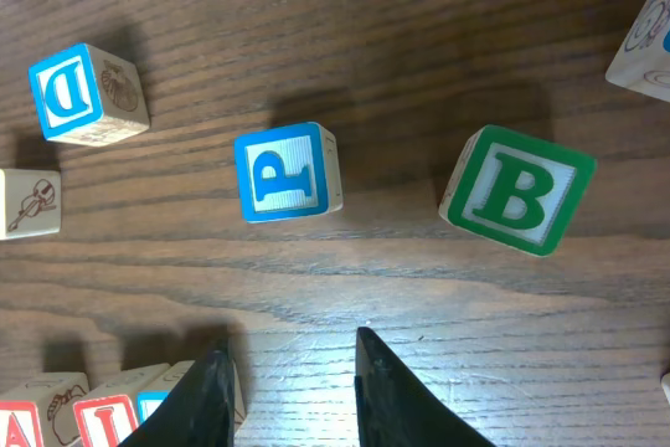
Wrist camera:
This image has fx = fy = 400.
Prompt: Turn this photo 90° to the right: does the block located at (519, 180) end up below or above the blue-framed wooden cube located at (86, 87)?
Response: Below

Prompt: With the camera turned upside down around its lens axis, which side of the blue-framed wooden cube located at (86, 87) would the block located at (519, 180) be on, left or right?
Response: Left

